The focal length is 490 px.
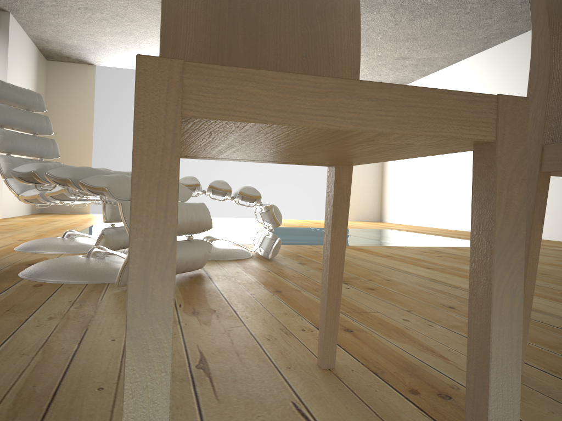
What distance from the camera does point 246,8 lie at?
2.73 ft

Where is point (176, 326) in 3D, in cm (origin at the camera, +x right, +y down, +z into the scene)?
(-26, 32, 120)

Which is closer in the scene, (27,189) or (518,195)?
(518,195)

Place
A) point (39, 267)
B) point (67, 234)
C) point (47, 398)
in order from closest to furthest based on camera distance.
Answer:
point (47, 398) → point (39, 267) → point (67, 234)

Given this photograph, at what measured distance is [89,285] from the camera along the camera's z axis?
1705mm

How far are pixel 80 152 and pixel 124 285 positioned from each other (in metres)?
6.94

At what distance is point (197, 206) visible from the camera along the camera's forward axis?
1998mm

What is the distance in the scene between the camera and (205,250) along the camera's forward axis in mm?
2037

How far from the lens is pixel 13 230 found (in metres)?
4.03

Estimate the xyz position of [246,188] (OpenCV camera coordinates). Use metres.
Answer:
(-0.18, -0.04, 2.57)

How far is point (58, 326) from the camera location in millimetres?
1158

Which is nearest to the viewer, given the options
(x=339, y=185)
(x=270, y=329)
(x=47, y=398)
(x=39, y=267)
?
(x=47, y=398)

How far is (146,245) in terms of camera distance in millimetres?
414

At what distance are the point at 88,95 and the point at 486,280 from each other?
8346mm

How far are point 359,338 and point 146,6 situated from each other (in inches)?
206

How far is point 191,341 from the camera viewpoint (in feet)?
3.53

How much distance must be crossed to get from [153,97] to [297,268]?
1960 millimetres

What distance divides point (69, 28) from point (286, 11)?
6308 mm

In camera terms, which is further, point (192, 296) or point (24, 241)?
point (24, 241)

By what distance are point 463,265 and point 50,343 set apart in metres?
2.24

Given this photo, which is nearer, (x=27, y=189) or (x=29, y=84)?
(x=27, y=189)

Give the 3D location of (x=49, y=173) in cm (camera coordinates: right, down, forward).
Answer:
(-82, -8, 173)

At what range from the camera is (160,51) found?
0.79 m
